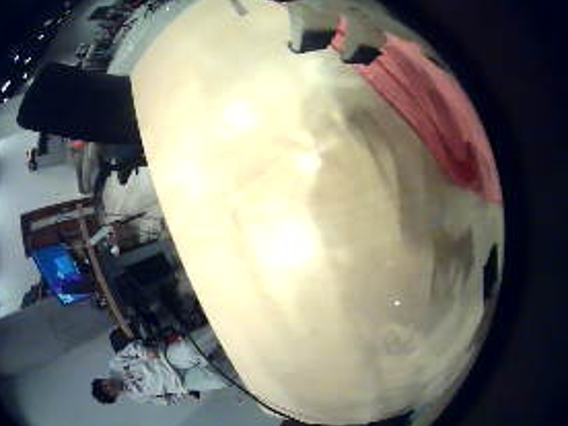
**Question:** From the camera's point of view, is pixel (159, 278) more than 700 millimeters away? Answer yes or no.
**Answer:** Yes.

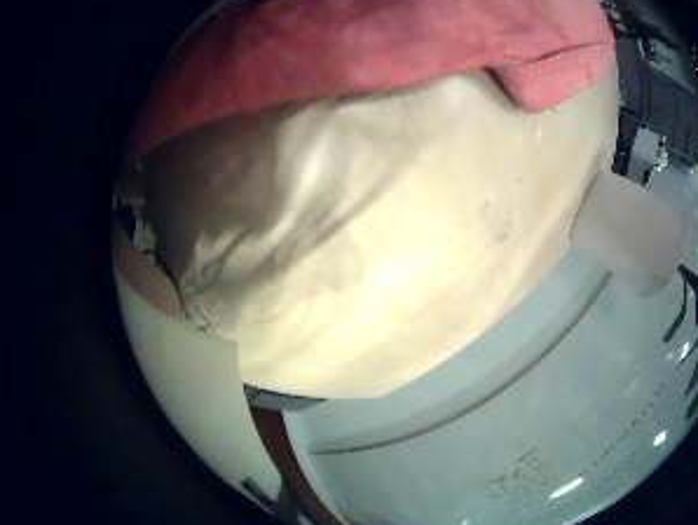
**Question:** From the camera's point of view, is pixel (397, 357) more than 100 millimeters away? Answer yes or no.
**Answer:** Yes.

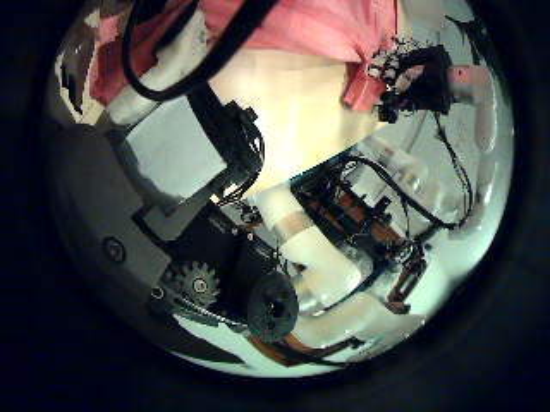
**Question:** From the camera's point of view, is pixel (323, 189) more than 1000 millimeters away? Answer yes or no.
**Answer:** No.

